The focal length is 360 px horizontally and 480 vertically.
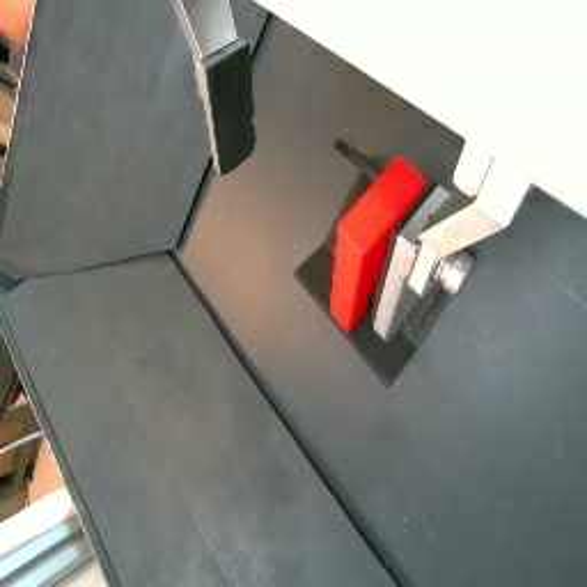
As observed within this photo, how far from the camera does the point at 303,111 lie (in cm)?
37.5

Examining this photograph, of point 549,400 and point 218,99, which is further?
point 549,400

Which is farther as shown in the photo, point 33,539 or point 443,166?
point 33,539

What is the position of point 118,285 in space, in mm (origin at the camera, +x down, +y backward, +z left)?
(-8, -471, 223)

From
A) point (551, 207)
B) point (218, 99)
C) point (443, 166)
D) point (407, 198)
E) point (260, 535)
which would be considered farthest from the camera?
point (260, 535)

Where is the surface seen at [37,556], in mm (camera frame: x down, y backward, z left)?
(208, -375, 263)

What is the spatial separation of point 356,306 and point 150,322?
28.3 centimetres

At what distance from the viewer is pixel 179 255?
19.04 inches

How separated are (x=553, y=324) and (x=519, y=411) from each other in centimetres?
5.9

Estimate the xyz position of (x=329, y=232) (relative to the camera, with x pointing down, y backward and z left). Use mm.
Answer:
(-46, -361, -43)

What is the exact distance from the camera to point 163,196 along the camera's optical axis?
45.0cm

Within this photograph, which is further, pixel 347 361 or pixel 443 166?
pixel 347 361

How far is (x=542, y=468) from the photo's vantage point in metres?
0.284

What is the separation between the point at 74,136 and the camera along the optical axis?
16.41 inches

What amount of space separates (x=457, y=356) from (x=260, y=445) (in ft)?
0.698

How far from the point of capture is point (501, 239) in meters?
0.290

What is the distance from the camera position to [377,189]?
0.239m

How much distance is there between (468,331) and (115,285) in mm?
418

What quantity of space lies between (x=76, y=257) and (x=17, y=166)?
104 millimetres

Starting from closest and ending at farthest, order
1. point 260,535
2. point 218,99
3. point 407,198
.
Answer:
point 218,99
point 407,198
point 260,535

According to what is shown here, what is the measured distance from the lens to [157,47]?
15.16 inches

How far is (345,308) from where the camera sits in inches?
11.38

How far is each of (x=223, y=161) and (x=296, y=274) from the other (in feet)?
0.643
